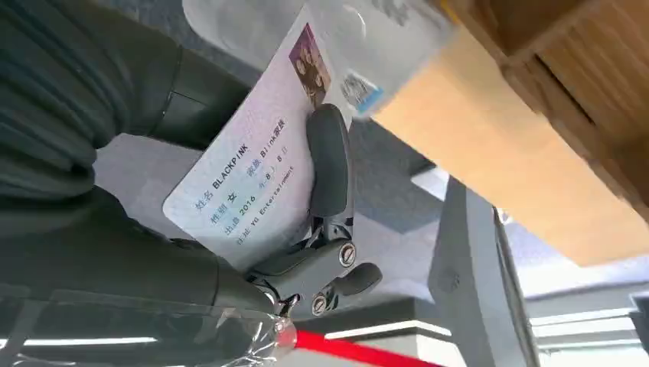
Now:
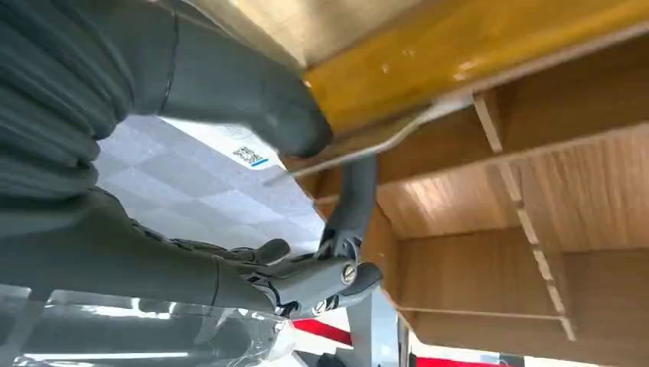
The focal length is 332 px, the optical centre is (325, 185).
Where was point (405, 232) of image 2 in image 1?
[619, 130]
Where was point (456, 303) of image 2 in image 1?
out of view
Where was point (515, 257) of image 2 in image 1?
out of view
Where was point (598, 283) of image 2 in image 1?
out of view
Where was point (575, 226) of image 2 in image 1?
out of view
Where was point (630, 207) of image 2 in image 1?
out of view
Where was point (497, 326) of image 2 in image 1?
out of view
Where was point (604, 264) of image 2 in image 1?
out of view
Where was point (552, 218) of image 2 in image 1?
out of view
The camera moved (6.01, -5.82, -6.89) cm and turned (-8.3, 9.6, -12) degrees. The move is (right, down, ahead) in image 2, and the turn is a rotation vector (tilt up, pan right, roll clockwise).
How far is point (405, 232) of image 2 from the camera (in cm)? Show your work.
Match in image 1: (619, 130)
Lens distortion: small
Corrected for the turn = (619, 130) rotated by (8.3, -9.6, 12) degrees = (546, 141)
Shift in x = 546 - 405 = 141 px
Pixels from centre = 546 - 325 = 221 px
Depth = (focal length * move right - pixels from centre * move ahead) / shift = (332 * 6.01 - 221 * (-6.89)) / 141 = (1995.32 - (-1522.69)) / 141 = 3518.01 / 141 = 25.0 cm
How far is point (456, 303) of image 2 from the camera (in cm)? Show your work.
Match in image 1: out of view, so can't triangulate
Depth by eye ≈ 20.6 cm
